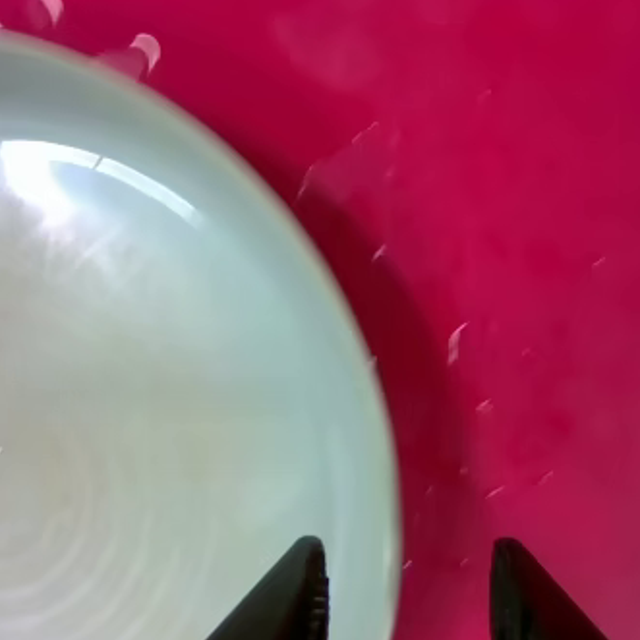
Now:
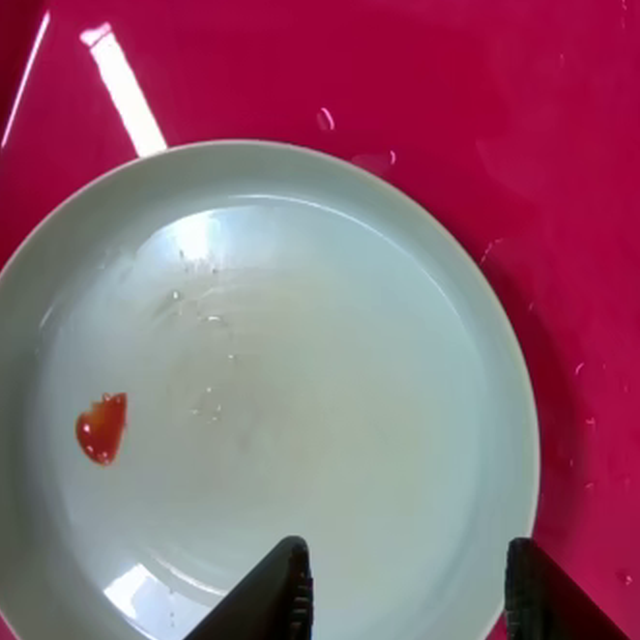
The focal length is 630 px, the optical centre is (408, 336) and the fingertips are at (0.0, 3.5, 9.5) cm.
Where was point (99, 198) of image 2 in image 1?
out of view
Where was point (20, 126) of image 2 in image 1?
out of view
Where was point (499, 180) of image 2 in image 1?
[311, 73]
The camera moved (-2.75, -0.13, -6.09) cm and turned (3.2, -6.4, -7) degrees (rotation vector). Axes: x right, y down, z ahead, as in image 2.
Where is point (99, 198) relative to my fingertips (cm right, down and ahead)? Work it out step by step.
In image 1: out of view, so can't triangulate
Depth ≈ 19.8 cm
Right of the camera = (x - centre x) · depth / focal length = (99 - 408) · 19.8 / 630 = -9.7 cm
Down from the camera = (y - centre y) · depth / focal length = (198 - 336) · 19.8 / 630 = -4.3 cm
From the fingertips = (right, down, depth) - fingertips = (-9.7, -4.3, 19.8) - (0.0, 3.5, 9.5) = (-9.7, -7.8, 10.3) cm
Between the fingers? no
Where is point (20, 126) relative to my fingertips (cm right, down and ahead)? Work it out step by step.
In image 1: out of view, so can't triangulate
Depth ≈ 22.3 cm
Right of the camera ≈ -13.9 cm
Down from the camera ≈ -7.5 cm
From the fingertips = (right, down, depth) - fingertips = (-13.9, -7.5, 22.3) - (0.0, 3.5, 9.5) = (-13.9, -11.0, 12.8) cm
Between the fingers? no
